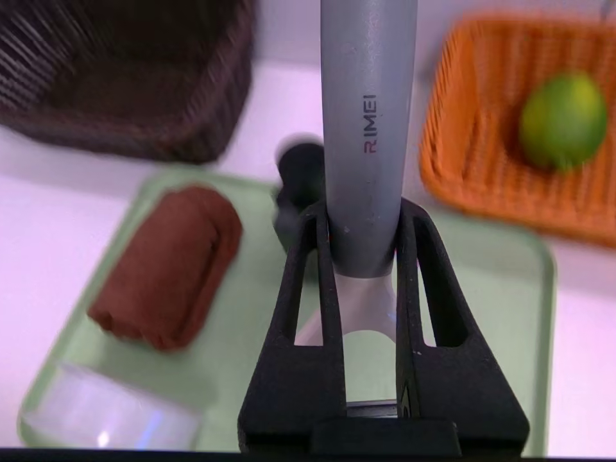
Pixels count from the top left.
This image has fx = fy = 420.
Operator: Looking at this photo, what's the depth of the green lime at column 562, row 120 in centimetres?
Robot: Around 31 cm.
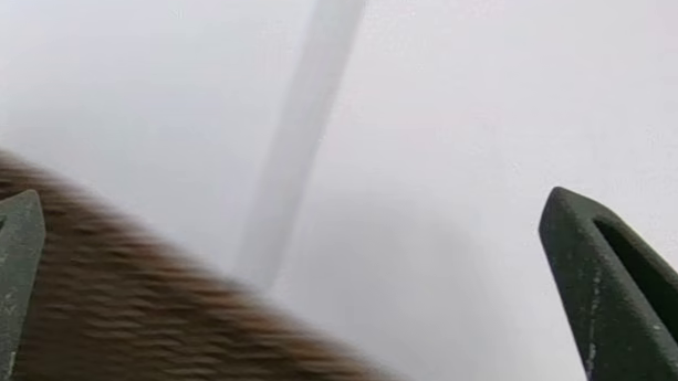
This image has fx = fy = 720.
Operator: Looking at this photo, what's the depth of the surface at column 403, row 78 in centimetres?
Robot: Around 26 cm.
